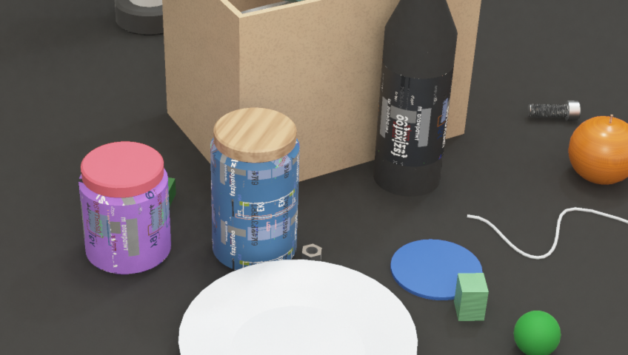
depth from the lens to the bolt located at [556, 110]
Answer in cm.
~140 centimetres.

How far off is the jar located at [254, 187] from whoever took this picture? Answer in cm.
~108 centimetres.

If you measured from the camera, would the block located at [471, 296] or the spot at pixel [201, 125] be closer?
The block located at [471, 296].

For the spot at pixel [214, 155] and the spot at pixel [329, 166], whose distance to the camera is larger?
The spot at pixel [329, 166].

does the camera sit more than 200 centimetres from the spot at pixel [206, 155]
No.

